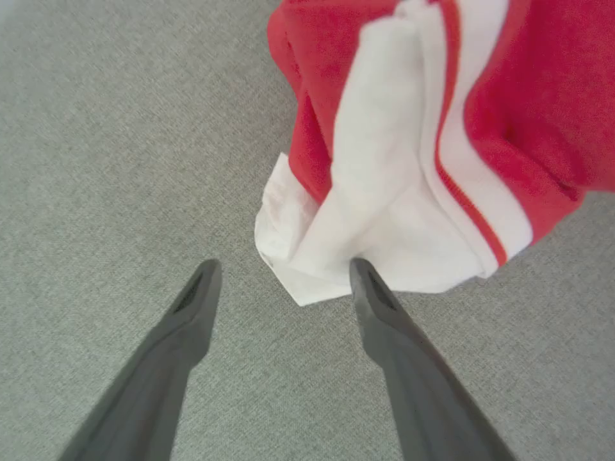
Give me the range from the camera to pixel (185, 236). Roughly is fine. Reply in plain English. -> 15 cm.
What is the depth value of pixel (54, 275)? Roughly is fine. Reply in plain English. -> Looks like 15 cm.
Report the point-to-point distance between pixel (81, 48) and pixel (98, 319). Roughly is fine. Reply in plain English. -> approx 14 cm
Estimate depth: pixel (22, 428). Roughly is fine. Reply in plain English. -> It's roughly 15 cm from the lens.
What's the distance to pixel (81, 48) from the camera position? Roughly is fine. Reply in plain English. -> About 16 cm from the camera.
